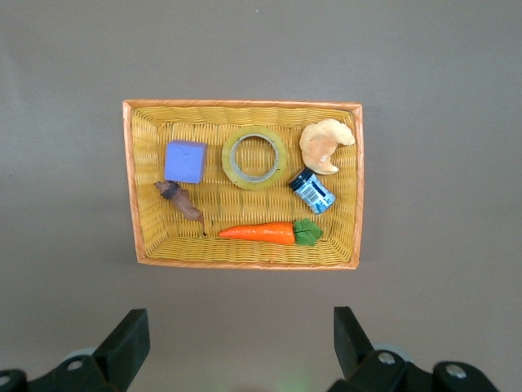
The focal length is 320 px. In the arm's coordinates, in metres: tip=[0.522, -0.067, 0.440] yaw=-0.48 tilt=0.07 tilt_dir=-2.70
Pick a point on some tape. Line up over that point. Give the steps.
Tape: pixel (253, 183)
Spot straight below the gripper: (264, 189)
Error right in the picture ≈ -0.017 m
Error up in the picture ≈ 0.018 m
Picture right, in the arm's axes = (cos(yaw), sin(yaw)) = (cos(-0.48), sin(-0.48)) = (0.887, -0.462)
Picture up, in the arm's axes = (-sin(yaw), cos(yaw)) = (0.462, 0.887)
Move = error right * picture right + error up * picture up = -0.017 * (0.887, -0.462) + 0.018 * (0.462, 0.887) = (-0.007, 0.024) m
Goal = tip + move = (0.522, -0.067) + (-0.007, 0.024) = (0.515, -0.043) m
Distance to move = sqrt((-0.007)^2 + 0.024^2) = 0.025 m
Lined up already (within 0.02 m)? 0.025 >= 0.02, so no
